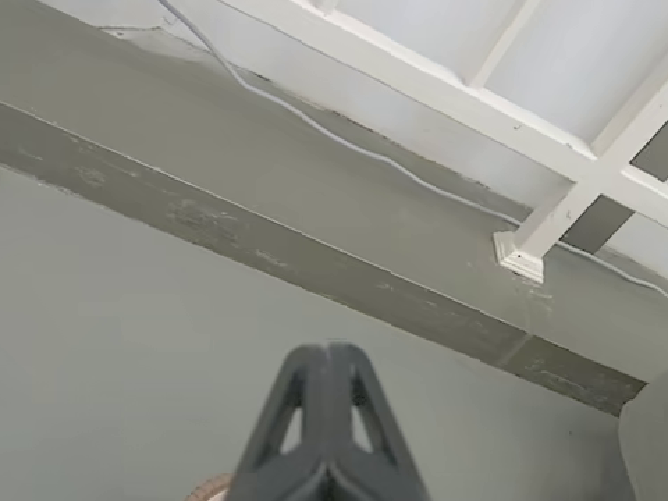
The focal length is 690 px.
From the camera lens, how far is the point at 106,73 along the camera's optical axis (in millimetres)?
840

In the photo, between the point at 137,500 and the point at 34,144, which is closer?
the point at 137,500

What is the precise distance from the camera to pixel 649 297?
110.8cm

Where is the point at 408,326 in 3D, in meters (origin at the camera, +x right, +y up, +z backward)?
(0.093, -0.096, -0.859)

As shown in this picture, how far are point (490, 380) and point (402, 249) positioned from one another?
0.20 m

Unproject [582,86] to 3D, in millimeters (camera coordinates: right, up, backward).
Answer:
(372, 244, -1076)

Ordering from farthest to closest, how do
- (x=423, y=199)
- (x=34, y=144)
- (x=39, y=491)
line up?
(x=423, y=199), (x=34, y=144), (x=39, y=491)

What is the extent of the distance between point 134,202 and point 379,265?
0.29m

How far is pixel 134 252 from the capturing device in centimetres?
74.6

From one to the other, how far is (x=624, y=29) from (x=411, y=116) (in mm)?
318

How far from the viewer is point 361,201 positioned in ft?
2.95

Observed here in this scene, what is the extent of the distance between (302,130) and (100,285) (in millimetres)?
393

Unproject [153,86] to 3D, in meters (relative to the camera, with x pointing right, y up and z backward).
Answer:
(-0.225, 0.203, -0.866)

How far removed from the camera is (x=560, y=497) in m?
0.78

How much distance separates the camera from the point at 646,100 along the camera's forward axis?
0.83m

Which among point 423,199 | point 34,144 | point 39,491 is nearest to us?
point 39,491

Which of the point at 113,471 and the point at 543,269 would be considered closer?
the point at 113,471

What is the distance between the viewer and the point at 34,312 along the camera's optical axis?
0.63m

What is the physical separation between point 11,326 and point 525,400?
24.37 inches

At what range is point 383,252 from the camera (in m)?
0.84

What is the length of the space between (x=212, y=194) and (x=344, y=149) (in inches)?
10.71

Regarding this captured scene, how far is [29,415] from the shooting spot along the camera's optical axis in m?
0.55

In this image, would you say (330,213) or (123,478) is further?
(330,213)
